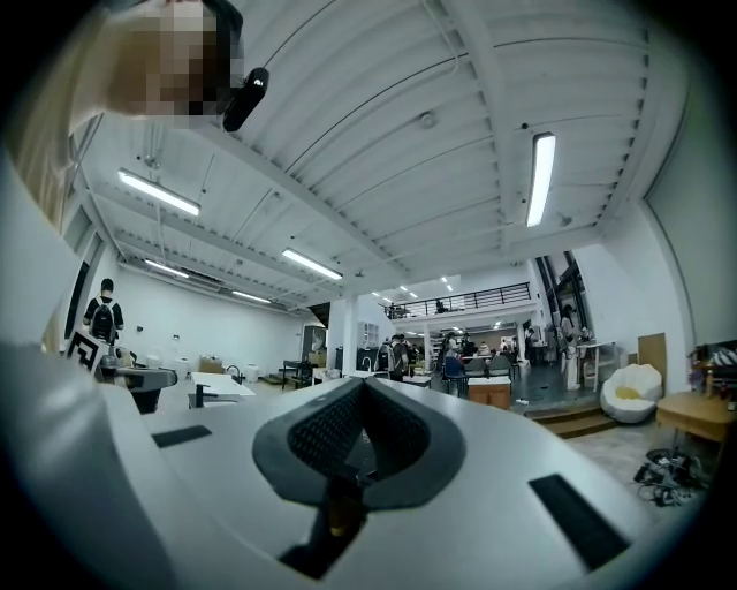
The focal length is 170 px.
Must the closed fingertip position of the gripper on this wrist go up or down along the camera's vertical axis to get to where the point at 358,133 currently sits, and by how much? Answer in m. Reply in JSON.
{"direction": "up", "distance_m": 1.377}

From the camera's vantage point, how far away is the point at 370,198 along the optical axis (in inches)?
74.20

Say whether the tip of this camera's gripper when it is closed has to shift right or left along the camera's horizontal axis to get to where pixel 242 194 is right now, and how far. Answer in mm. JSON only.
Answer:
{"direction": "left", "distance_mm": 1516}

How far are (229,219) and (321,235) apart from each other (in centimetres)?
144.5

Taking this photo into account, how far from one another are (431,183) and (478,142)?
635 mm

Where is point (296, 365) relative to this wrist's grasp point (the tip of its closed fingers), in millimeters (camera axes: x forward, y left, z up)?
(4107, 1870, -1969)

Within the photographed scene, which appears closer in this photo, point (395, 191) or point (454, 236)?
point (395, 191)

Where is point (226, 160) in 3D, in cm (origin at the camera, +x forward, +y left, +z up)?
(124.2, 145.4, 133.3)

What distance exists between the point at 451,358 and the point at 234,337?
5795 mm

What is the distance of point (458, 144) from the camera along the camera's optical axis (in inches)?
46.41

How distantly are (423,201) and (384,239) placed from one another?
34.88 inches

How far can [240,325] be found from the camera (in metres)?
4.429

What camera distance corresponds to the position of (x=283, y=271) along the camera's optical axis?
11.067 ft

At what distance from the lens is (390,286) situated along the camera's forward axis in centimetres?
382.2

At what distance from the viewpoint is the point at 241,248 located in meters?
2.714

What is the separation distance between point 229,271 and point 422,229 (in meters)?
4.454

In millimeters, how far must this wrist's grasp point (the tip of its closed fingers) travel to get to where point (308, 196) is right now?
2043

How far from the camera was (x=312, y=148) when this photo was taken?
129.0 cm

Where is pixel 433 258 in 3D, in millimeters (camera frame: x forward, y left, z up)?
(3099, -1239, 582)

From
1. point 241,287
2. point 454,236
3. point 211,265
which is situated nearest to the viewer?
point 454,236

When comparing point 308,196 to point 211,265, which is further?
point 211,265

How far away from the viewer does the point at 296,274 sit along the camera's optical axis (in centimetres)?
359.7

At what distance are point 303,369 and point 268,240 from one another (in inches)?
129.55

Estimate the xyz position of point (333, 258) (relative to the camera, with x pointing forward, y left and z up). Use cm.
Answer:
(318.7, 63.3, 58.3)

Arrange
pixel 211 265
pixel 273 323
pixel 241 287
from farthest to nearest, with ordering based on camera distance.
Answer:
pixel 273 323 → pixel 241 287 → pixel 211 265

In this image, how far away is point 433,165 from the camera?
1.425 meters
